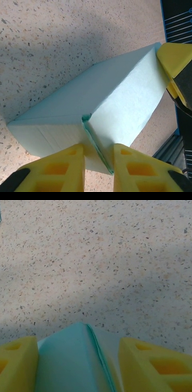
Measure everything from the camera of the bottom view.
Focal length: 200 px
Query: What's the distance from the claw tips to the box near x=74, y=358? [metres]
Result: 0.006 metres.
